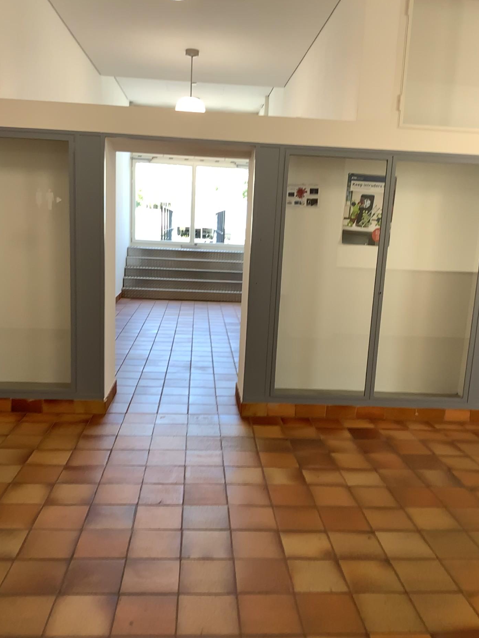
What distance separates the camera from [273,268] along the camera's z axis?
14.5 ft

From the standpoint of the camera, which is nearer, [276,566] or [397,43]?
[276,566]

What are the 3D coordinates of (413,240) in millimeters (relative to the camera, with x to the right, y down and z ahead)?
(1516, -687, 4807)

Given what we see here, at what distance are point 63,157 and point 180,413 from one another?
2269 millimetres

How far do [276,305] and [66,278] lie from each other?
1.78 meters

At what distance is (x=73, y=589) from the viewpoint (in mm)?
2382

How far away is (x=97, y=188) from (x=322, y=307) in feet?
6.96

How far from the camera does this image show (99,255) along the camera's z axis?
4216 mm

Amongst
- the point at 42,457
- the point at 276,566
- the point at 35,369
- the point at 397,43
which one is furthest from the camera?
the point at 35,369

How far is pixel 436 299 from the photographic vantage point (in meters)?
4.90

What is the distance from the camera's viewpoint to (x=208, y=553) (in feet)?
8.82

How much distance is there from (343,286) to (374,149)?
1191mm

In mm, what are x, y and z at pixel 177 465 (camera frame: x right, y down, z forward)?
(-409, 968, 3652)

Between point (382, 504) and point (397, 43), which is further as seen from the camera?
point (397, 43)

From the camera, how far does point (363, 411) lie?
476 cm

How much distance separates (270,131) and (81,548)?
314cm

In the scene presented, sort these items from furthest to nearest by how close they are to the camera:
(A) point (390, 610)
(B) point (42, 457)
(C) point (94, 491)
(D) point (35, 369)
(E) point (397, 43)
(D) point (35, 369) → (E) point (397, 43) → (B) point (42, 457) → (C) point (94, 491) → (A) point (390, 610)

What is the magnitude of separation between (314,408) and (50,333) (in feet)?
7.70

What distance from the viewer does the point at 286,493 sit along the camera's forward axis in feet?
10.9

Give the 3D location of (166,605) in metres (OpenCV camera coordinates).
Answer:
(-0.30, 1.20, 2.31)

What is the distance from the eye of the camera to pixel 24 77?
14.7ft

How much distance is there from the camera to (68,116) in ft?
13.4

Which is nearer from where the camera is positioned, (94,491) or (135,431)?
(94,491)
